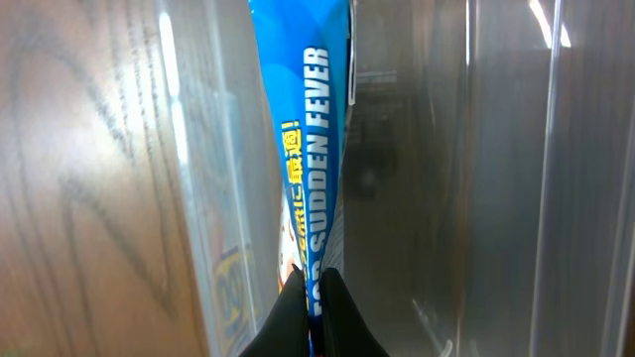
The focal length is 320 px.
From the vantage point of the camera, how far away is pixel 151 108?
194mm

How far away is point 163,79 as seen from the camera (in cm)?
18.9

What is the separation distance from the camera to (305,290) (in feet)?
0.255

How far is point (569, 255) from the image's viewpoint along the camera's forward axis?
0.202 metres

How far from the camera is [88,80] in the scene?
19.2 cm

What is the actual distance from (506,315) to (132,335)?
10.32 inches

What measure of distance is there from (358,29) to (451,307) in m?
0.186

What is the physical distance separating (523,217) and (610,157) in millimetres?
59

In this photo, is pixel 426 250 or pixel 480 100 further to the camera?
pixel 426 250

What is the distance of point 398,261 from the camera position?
0.208 meters

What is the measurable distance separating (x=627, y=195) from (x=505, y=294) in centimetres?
9.2

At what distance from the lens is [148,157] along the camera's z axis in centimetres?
20.1

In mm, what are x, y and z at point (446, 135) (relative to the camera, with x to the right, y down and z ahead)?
(78, -25, 189)

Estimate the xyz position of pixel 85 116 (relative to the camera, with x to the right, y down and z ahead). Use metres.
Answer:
(-0.141, -0.038, 0.197)

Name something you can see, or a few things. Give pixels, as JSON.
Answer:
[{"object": "clear wall", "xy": [190, 149]}]

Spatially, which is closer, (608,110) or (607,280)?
(608,110)

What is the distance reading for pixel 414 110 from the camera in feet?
0.612
